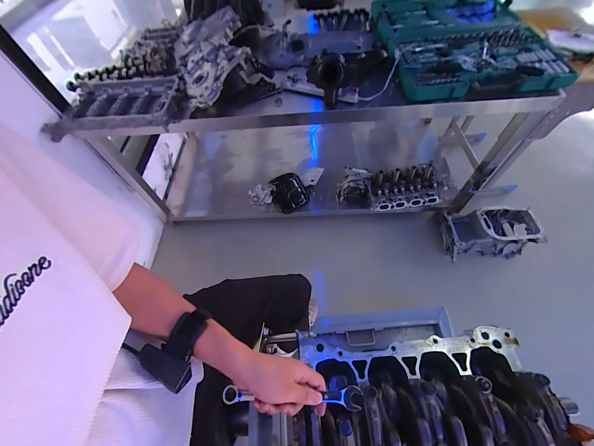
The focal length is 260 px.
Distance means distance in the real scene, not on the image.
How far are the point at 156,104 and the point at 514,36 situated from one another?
1.336 metres

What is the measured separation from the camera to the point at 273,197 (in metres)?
1.568

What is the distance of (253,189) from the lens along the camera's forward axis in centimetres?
151.6

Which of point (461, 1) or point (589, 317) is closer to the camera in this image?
point (461, 1)

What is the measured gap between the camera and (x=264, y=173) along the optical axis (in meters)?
1.685

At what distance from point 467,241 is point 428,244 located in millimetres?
274

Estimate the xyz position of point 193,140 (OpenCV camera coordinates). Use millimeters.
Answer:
(-772, -618, 1947)

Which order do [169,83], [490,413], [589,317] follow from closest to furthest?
[490,413] → [169,83] → [589,317]

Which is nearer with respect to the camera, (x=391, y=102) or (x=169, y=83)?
(x=391, y=102)

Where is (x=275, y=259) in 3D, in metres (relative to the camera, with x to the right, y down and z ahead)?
(-0.154, 0.257, 1.831)

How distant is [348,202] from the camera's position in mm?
1468

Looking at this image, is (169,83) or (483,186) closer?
(169,83)

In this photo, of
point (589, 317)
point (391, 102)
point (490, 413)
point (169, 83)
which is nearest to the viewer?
point (490, 413)

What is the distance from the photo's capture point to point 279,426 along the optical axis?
3.090 feet

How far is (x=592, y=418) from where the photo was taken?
127.6 centimetres

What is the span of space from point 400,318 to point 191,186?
4.645 feet

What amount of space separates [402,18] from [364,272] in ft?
4.549

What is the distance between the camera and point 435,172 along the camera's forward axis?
142.3 centimetres

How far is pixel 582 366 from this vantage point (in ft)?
4.420

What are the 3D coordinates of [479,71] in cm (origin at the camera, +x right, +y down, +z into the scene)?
(61.2, -51.0, 87.6)

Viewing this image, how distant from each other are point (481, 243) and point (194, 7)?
185.8 cm

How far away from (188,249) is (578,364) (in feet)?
7.530

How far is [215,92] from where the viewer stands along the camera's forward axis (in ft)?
2.973
